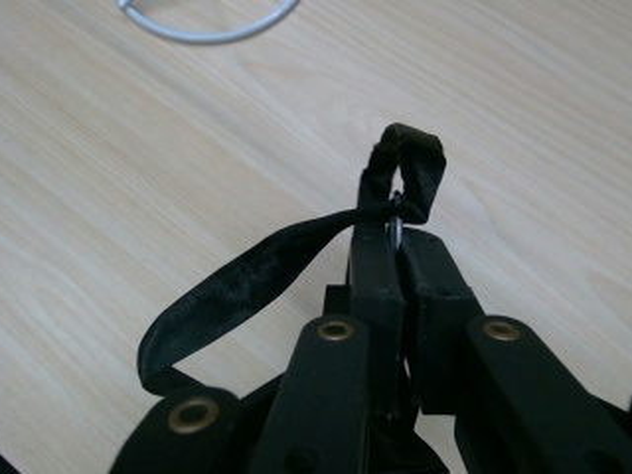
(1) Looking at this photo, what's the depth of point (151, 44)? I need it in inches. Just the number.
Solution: 11.1
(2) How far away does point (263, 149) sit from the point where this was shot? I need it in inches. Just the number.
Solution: 10.2
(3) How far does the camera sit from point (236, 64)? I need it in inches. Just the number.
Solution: 10.8
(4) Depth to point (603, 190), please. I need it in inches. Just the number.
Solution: 9.5
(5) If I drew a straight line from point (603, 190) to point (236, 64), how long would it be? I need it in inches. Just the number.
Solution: 9.4
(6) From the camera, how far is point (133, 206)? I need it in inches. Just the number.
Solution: 9.9
